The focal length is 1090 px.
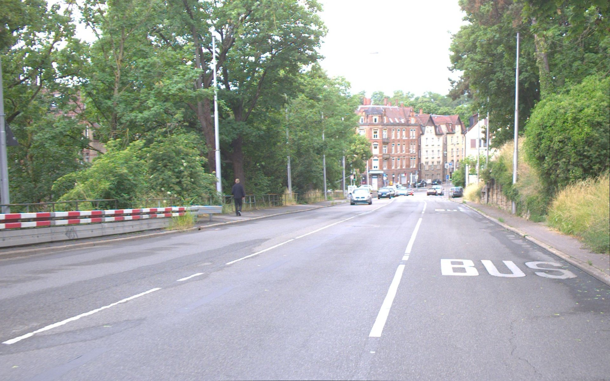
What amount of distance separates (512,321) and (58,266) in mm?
9729

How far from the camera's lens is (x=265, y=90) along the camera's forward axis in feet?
217

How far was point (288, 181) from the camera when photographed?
258 ft

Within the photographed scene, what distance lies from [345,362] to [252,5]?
153 feet

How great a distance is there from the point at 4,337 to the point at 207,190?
37.8 m

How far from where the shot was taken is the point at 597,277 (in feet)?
60.2

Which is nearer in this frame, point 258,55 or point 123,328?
point 123,328

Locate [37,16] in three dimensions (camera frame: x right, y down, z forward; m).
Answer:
(-6.71, -4.27, 27.54)

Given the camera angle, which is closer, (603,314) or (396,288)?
(603,314)

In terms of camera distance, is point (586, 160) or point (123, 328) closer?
point (123, 328)

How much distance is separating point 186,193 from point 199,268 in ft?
92.2

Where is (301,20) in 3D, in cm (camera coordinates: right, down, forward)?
(-5, -950, 6260)

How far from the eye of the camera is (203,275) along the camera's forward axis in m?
17.8

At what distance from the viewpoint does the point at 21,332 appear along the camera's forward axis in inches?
416

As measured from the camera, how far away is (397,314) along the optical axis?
502 inches

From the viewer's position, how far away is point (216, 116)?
5883 centimetres

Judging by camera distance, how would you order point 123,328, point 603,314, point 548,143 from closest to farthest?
point 123,328
point 603,314
point 548,143

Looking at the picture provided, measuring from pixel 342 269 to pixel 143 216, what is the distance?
14.8 m

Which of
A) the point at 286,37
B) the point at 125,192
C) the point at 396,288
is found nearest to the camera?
the point at 396,288

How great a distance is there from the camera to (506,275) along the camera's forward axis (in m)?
18.5

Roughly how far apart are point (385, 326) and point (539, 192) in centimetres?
3586

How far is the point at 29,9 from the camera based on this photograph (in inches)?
1095

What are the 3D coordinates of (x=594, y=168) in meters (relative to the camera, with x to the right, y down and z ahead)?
(10.66, -0.68, 39.81)
